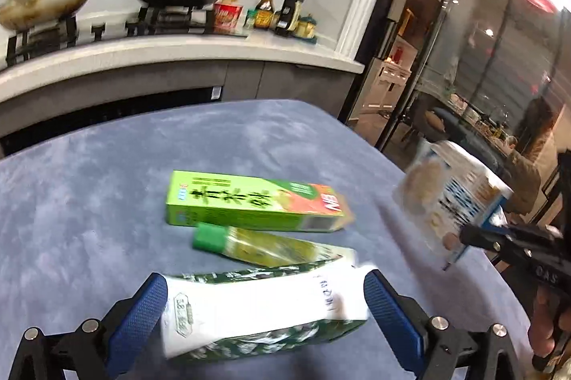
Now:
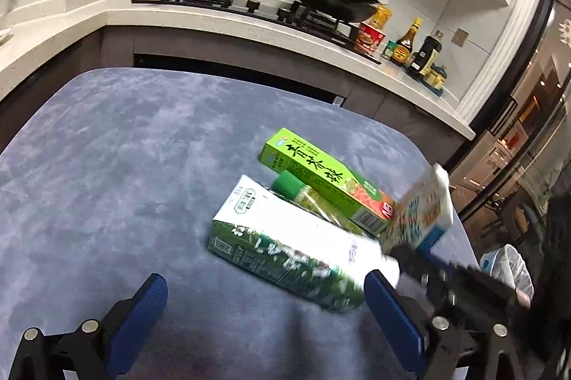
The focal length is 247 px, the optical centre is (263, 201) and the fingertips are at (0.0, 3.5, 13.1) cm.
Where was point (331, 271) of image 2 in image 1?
[318, 325]
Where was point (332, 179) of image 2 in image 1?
[261, 205]
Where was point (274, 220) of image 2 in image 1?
[227, 314]
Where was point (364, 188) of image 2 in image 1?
[296, 192]
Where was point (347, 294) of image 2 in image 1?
[340, 330]
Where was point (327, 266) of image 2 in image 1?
[312, 324]
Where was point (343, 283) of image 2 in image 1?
[335, 325]
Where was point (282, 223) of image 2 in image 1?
[238, 310]
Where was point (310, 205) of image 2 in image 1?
[245, 251]
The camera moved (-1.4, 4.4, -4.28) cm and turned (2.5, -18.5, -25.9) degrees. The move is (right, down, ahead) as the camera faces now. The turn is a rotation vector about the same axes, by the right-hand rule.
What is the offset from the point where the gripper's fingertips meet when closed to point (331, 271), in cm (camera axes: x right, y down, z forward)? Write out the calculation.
Match in image 1: (318, 325)
Lens distortion: too large to triangulate
Estimated depth ≈ 14.8 cm
Right of the camera ≈ 4.3 cm
Down from the camera ≈ 4.4 cm
Offset = (right, down, depth) - fingertips = (4.3, 4.4, 14.8) - (0.0, 3.5, 13.1) = (4.3, 0.9, 1.7) cm
Would the fingertips close on that exact spot? maybe
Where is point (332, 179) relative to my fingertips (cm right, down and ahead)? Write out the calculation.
Match in image 1: (261, 205)
Lens distortion: small
Without the rotation = (261, 205) rotated by (-2.5, 18.5, 25.9) degrees = (336, 233)
Parallax in y = 233 - 179 = 54 px
Pixels from centre = 233 - 201 = 32 px
Depth = (focal length × move down - pixels from centre × move ahead) / parallax = (247 × 4.4 - 32 × (-4.28)) / 54 = (1086.8 - (-136.96)) / 54 = 1223.76 / 54 = 22.7 cm
Right of the camera ≈ 6.6 cm
Down from the camera ≈ -2.1 cm
Offset = (right, down, depth) - fingertips = (6.6, -2.1, 22.7) - (0.0, 3.5, 13.1) = (6.6, -5.6, 9.6) cm
Would the fingertips close on that exact spot? no
